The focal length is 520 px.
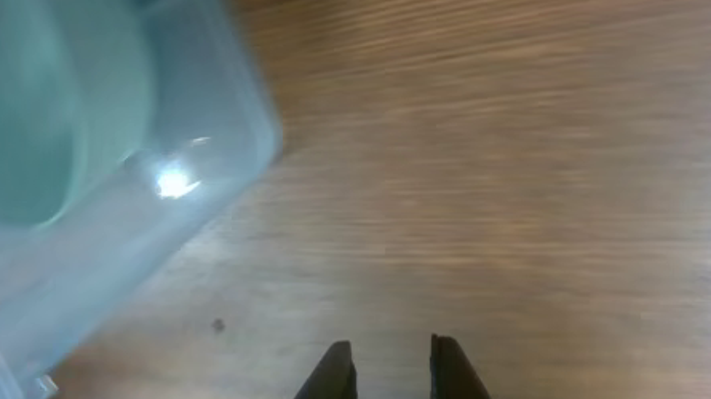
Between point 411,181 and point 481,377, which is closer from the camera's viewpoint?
point 411,181

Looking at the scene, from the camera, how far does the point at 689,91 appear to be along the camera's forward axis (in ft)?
0.470

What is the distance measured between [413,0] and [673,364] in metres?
0.157

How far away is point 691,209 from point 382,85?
0.354ft

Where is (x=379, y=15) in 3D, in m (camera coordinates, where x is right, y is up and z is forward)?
(0.008, 0.062, 0.171)

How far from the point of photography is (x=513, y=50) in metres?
0.158

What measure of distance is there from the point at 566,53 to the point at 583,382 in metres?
0.128

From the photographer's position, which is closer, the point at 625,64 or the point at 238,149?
the point at 625,64

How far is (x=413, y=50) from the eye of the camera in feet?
0.563

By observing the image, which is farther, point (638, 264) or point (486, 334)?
point (486, 334)

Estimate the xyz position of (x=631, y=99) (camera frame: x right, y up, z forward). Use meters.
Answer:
(0.083, 0.030, 0.150)

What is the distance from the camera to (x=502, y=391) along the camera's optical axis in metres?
0.218

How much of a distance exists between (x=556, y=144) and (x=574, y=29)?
1.44 inches

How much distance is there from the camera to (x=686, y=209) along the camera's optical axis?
157 mm

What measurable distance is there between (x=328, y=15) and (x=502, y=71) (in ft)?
0.207

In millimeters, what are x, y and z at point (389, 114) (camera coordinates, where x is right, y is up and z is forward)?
(12, 31, 185)

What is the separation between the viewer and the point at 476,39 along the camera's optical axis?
16.1cm

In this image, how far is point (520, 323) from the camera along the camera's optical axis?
201 millimetres

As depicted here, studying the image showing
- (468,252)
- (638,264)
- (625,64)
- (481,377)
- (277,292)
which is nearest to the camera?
(625,64)

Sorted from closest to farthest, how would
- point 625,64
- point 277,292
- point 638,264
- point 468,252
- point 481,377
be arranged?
1. point 625,64
2. point 638,264
3. point 468,252
4. point 481,377
5. point 277,292

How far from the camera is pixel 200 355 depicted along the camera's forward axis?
11.58 inches

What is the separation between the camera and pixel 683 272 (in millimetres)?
166

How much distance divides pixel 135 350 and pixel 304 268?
151 millimetres
